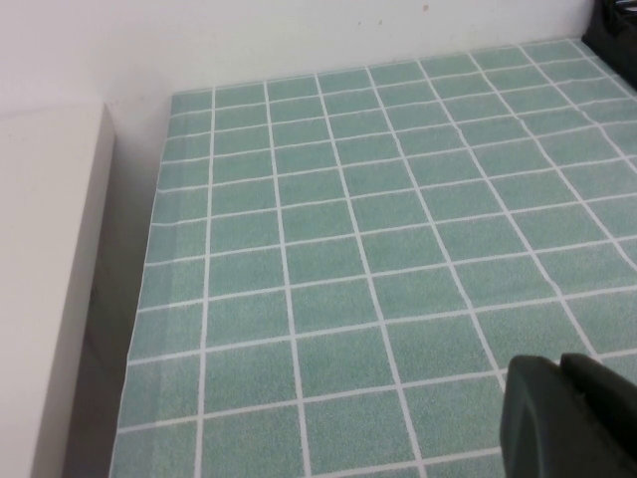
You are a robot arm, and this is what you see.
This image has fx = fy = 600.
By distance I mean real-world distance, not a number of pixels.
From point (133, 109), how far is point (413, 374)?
401 mm

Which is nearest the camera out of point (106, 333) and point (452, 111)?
point (452, 111)

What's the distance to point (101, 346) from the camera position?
625 mm

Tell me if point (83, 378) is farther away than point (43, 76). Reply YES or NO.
NO

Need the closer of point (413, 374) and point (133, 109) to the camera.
point (413, 374)

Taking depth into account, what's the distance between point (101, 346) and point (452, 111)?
416 mm

